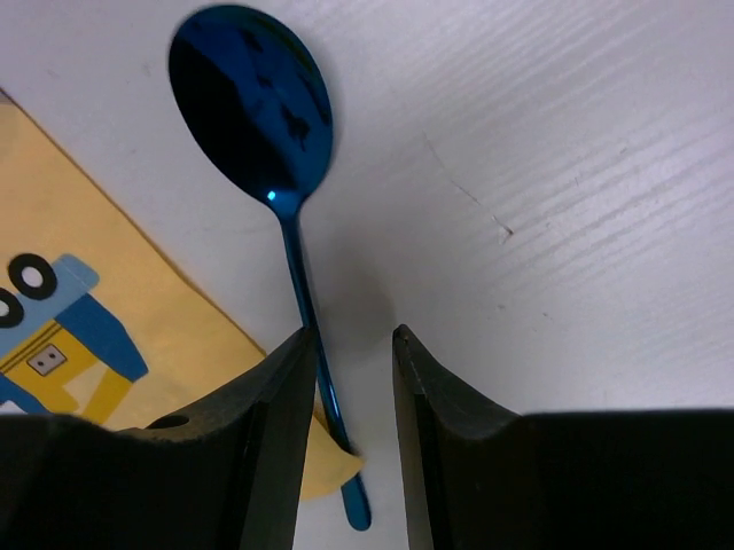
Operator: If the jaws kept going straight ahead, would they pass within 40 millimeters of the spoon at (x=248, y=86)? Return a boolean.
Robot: false
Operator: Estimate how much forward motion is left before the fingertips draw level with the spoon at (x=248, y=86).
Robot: 0.029 meters
